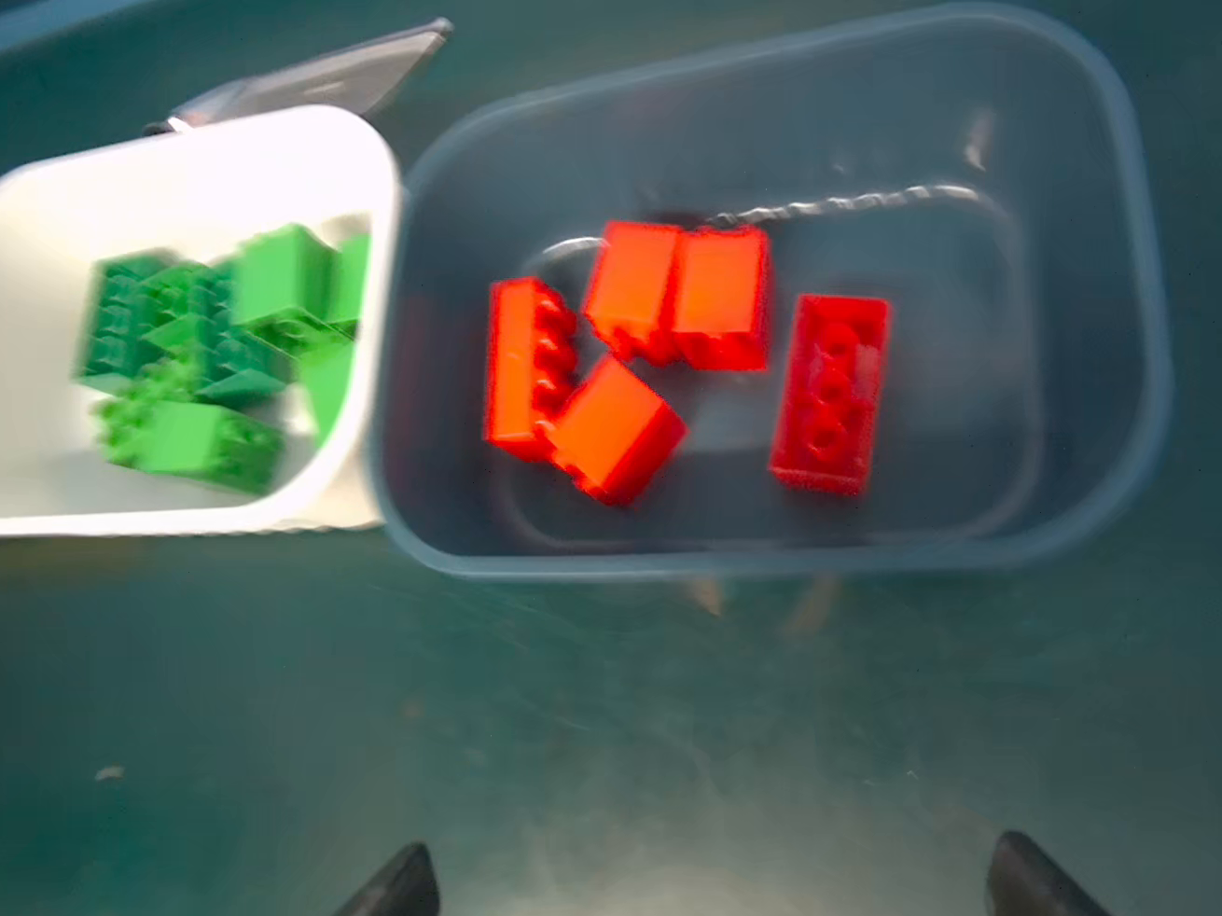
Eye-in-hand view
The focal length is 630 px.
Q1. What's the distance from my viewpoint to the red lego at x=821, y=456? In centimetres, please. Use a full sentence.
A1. From the lens, the red lego at x=821, y=456 is about 21.9 cm away.

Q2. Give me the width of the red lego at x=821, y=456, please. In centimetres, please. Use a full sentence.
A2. The red lego at x=821, y=456 is approximately 3.3 cm in width.

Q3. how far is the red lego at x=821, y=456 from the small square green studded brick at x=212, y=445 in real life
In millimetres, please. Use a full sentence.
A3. The direct distance between the small square green studded brick at x=212, y=445 and the red lego at x=821, y=456 works out to 264 mm.

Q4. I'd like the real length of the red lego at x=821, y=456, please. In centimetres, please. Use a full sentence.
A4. The longest visible dimension of the red lego at x=821, y=456 is 6.6 cm.

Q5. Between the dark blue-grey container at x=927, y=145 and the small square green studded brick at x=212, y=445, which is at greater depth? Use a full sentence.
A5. Comparing how far the dark blue-grey container at x=927, y=145 and the small square green studded brick at x=212, y=445 are from the camera, the farther is the small square green studded brick.

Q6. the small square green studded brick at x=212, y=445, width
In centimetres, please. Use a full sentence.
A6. To grasp the small square green studded brick at x=212, y=445, the gripper must open about 3.2 cm.

